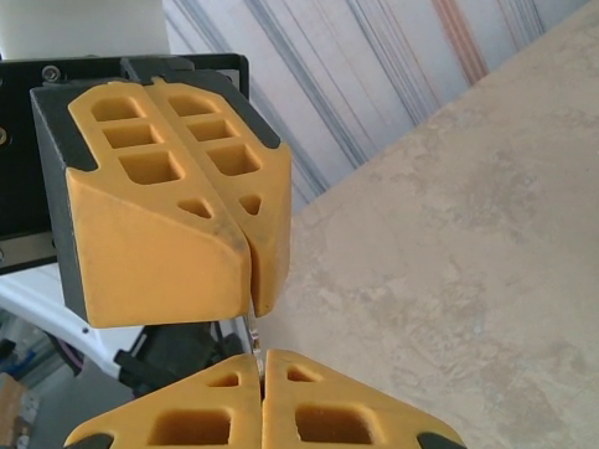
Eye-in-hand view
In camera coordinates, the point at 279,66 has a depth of 27.0 inches.
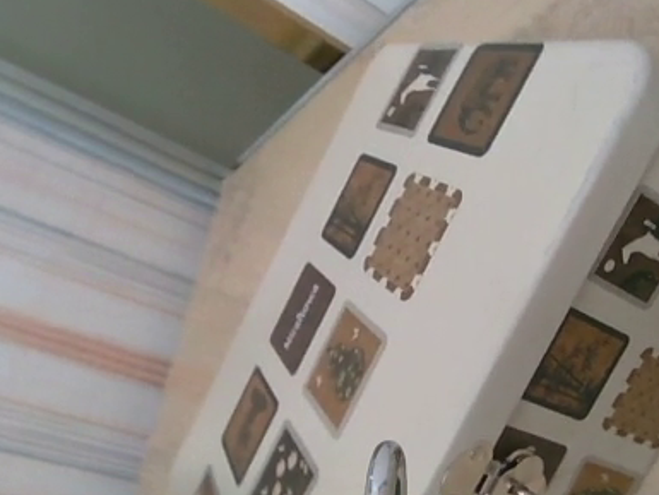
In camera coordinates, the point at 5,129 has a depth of 30.4 inches.
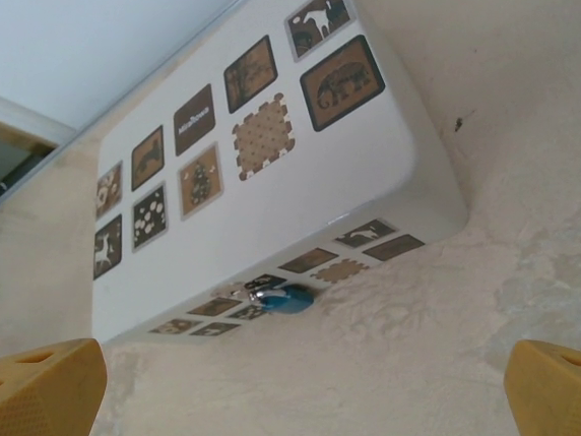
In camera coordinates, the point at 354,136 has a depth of 7.0 inches.
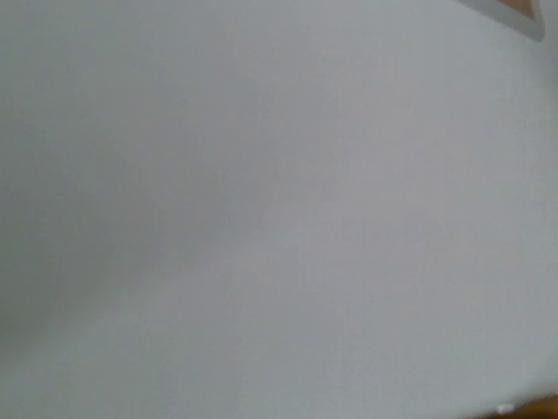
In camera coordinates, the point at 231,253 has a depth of 1.6 inches.
